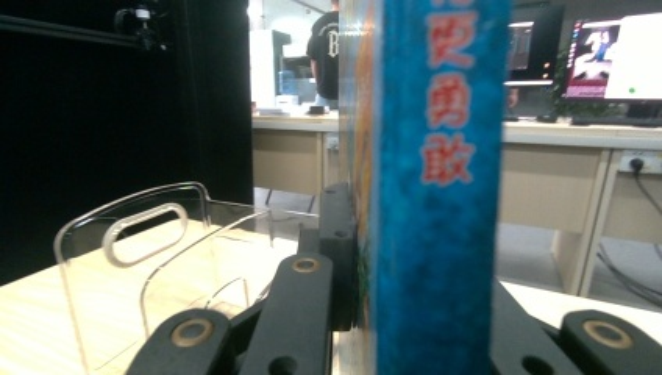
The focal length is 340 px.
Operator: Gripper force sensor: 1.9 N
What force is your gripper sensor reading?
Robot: My gripper force sensor reads 1.9 N.
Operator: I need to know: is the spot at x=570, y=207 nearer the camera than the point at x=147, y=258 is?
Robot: No.
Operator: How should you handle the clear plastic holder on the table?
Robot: Lift it gently by the cut-out handle and avoid squeezing or scratching its clear walls.
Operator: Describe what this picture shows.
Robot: My gripper is around an upright blue object with red characters on its spine, beside a clear plastic holder on a pale table, with desks, screens and a person in the background.
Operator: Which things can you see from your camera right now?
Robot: I can see a blue book-like object with red characters, a clear plastic holder, desks, monitors, a person in a dark shirt and my gripper.
